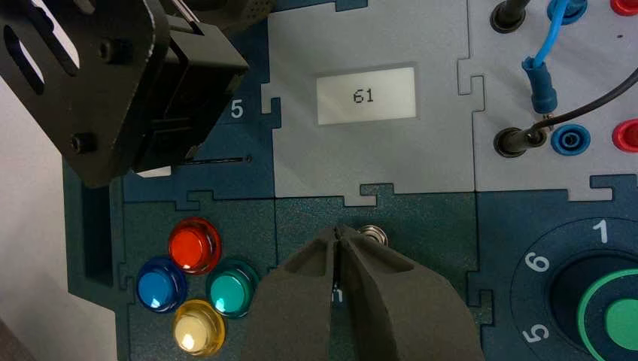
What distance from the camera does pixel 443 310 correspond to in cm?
6.1

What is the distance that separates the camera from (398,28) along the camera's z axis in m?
0.157

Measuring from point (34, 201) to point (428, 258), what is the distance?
38.6cm

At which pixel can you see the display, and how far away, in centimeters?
[366, 95], 16.1 centimeters

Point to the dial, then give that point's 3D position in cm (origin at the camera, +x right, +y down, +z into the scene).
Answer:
(593,298), at (10.5, 4.4, 12.0)

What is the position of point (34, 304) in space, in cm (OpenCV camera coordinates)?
(-29.2, 12.9, 33.0)

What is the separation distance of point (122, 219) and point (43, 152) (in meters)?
0.209

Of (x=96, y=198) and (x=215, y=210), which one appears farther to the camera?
(x=96, y=198)

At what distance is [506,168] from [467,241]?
0.125ft

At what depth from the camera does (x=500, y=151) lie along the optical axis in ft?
0.476

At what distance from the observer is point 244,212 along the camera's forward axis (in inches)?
6.98

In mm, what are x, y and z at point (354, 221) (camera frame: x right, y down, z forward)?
(19, 20, 163)

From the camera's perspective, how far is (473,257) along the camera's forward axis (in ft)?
0.488

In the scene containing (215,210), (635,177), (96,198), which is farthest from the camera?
(96,198)

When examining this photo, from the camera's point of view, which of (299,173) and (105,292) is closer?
(299,173)

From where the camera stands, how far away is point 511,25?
0.143m

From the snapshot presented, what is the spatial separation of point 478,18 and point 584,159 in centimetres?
7.9

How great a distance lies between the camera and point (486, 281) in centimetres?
14.7

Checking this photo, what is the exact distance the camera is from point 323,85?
167 millimetres
